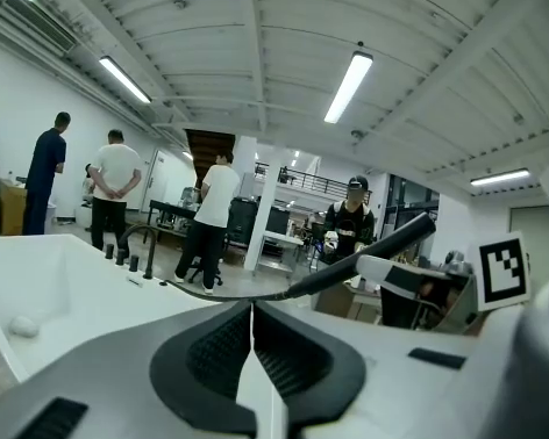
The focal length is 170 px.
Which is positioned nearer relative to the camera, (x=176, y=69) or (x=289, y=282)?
(x=176, y=69)

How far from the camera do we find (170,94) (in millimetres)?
2384

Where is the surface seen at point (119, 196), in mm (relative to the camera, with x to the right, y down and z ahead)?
(-1722, -251, 1509)

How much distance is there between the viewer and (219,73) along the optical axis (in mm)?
2040

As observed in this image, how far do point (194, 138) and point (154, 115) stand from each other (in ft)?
3.908

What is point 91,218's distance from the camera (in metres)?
2.355

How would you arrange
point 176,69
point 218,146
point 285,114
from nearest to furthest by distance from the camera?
point 176,69
point 285,114
point 218,146

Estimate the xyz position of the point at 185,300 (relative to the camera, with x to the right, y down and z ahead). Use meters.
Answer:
(-0.419, 0.397, 0.738)

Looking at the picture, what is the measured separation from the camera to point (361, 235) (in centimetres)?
160.2

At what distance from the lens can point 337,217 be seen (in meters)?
1.649

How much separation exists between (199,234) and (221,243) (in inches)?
11.40

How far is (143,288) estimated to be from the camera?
69.7cm

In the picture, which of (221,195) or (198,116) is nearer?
(221,195)

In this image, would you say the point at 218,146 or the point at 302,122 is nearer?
the point at 302,122

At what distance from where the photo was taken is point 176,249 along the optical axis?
3.177 metres

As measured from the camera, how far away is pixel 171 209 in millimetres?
2816

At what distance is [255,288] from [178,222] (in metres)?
2.241

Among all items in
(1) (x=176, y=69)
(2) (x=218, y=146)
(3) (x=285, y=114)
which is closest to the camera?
(1) (x=176, y=69)

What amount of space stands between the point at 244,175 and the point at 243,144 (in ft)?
3.484

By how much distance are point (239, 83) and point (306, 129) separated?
5.280 feet

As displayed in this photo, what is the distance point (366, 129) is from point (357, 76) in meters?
1.353

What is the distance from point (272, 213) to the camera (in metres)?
3.746

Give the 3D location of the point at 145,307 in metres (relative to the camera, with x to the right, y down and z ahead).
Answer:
(-0.587, 0.421, 0.643)
